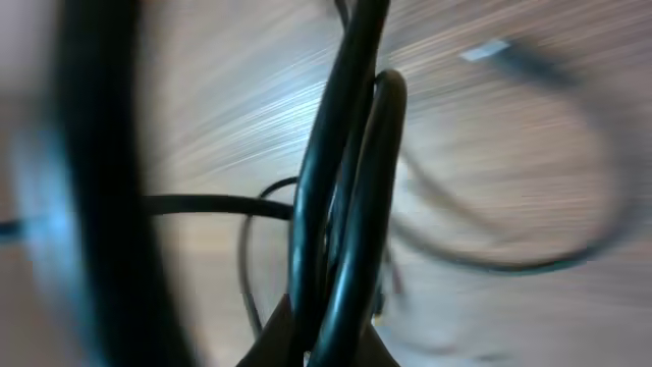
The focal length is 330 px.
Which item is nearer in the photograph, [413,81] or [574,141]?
[574,141]

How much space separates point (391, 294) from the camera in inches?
10.45

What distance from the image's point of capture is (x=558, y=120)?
183mm

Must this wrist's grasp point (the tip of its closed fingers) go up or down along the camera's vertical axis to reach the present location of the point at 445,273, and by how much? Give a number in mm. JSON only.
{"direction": "down", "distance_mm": 30}

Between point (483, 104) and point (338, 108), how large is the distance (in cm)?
17.1

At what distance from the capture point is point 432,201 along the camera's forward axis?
23.5cm

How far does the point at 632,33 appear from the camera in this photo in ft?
0.527

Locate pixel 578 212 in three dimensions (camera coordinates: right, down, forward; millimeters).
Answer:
(143, 17, 183)

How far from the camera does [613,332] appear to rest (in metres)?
0.180

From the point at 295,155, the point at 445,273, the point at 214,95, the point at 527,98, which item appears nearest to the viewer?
the point at 527,98

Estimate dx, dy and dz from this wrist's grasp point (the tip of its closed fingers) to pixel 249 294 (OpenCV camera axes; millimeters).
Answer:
(-86, 96, 293)

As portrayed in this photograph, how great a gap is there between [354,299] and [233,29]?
351mm

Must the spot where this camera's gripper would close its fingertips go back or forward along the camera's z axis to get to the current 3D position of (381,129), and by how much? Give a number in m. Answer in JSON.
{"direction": "back", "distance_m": 0.027}

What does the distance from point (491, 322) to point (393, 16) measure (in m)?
0.222

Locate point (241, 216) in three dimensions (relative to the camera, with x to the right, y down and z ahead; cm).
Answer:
(-9.2, 3.9, 37.6)

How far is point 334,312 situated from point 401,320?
0.745 feet

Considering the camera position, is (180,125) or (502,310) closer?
(502,310)

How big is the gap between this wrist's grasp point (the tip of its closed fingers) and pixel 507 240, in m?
0.162

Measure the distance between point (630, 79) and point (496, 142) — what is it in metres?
0.066

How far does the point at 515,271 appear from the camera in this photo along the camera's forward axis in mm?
206

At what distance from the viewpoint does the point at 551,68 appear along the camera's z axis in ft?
0.597

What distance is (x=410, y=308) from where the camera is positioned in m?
0.256

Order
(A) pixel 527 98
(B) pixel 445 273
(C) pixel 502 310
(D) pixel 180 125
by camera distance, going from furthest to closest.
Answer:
(D) pixel 180 125 → (B) pixel 445 273 → (C) pixel 502 310 → (A) pixel 527 98

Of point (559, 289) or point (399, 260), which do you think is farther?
point (399, 260)

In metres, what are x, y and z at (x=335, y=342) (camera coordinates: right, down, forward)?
(0.002, 0.029, 0.061)

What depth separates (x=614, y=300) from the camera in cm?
17.8

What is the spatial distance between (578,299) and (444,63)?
162 mm
